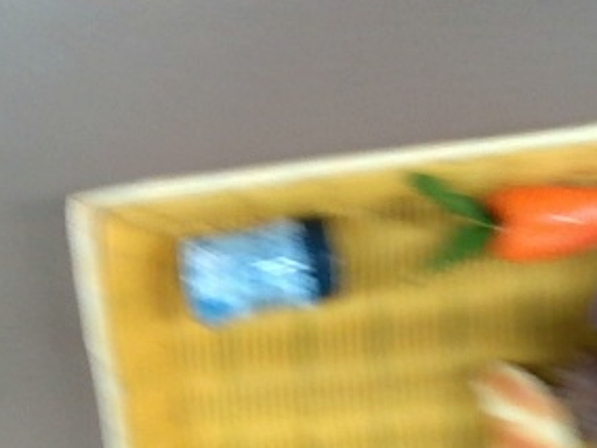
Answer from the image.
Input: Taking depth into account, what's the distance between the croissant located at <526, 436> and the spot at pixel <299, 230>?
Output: 17.5 centimetres
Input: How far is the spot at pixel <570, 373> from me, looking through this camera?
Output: 46.0 centimetres
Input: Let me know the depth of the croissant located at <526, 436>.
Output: 45.8 centimetres
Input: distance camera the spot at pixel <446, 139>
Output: 46.0 centimetres
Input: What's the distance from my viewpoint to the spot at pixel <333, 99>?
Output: 45.4 centimetres
